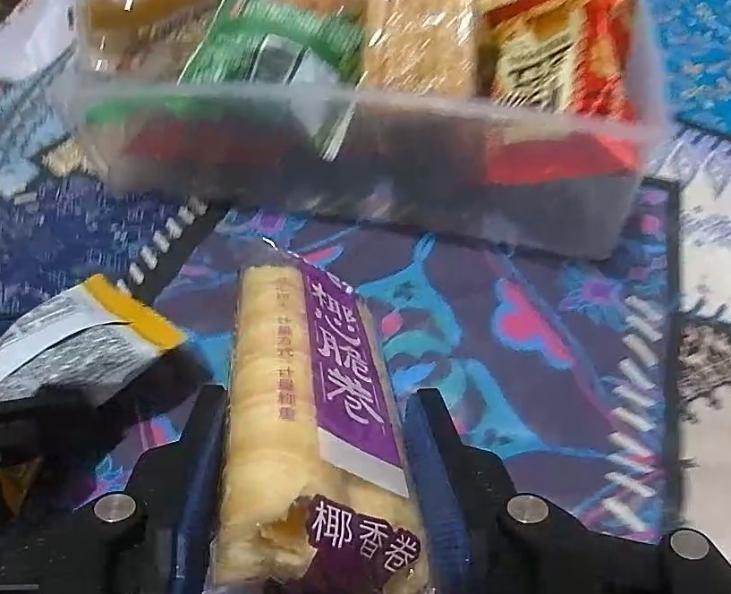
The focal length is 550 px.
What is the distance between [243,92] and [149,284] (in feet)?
0.298

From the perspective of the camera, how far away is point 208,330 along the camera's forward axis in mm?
202

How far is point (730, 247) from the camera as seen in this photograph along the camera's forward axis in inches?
7.90

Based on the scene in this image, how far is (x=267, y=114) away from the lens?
0.631ft

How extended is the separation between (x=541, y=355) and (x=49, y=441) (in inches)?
6.33

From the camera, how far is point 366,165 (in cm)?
20.3

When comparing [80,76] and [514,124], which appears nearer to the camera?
[514,124]

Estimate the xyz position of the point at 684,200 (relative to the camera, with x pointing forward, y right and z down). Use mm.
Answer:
(217, 144, -41)

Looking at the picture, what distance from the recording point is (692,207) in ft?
0.705

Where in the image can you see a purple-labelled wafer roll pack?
[323, 377]

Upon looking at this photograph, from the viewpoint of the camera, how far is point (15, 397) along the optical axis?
0.145m

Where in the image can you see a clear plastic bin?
(377, 180)

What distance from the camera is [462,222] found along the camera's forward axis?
8.43 inches

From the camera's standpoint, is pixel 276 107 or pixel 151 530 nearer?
pixel 151 530

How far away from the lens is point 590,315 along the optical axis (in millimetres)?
192

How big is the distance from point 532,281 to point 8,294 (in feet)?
0.773

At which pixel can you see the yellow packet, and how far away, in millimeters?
(72, 345), 157 millimeters

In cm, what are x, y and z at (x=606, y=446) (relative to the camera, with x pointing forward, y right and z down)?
(15.9, 7.6, 4.7)

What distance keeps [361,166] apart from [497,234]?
0.194 feet
